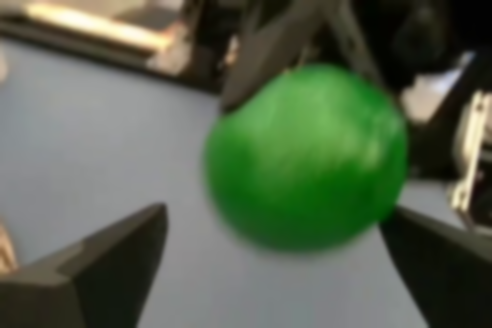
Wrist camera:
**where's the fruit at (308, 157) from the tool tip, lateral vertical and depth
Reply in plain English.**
0.8 centimeters right, 3.0 centimeters up and 1.9 centimeters back, relative to the hand.

